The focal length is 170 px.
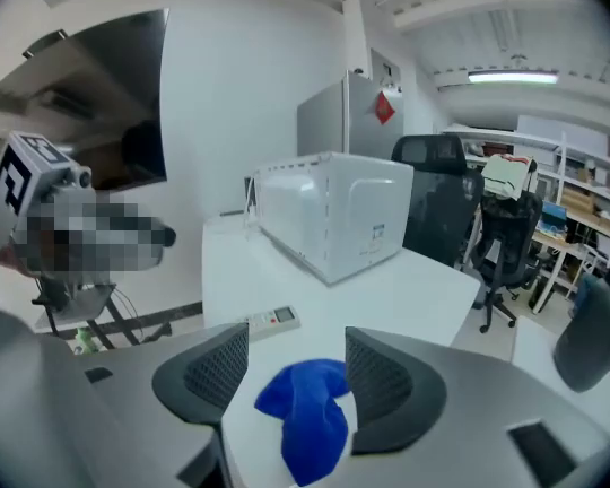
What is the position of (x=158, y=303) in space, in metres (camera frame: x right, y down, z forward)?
(-1.066, 0.437, 0.973)

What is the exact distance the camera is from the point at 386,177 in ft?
1.091

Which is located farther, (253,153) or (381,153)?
(253,153)

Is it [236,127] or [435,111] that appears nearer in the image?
[236,127]

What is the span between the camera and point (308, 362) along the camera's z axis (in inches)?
7.33

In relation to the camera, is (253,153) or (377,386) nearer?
(377,386)

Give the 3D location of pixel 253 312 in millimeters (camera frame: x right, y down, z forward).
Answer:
(-94, 126, 294)

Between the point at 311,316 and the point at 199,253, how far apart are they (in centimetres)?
105.3

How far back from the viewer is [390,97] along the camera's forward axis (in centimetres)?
75.0

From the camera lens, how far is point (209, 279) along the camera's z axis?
0.385m

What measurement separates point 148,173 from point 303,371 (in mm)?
674

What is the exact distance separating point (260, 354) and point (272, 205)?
0.360m

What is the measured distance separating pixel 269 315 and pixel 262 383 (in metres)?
0.101

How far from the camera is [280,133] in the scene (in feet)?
3.472

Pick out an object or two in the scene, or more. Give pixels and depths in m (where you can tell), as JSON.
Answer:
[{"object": "crumpled blue cloth", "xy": [305, 426]}, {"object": "white remote control", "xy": [270, 320], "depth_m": 0.248}]

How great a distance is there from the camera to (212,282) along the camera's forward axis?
37.2cm

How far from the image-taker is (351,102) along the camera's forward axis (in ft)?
2.174

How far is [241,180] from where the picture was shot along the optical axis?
3.421ft
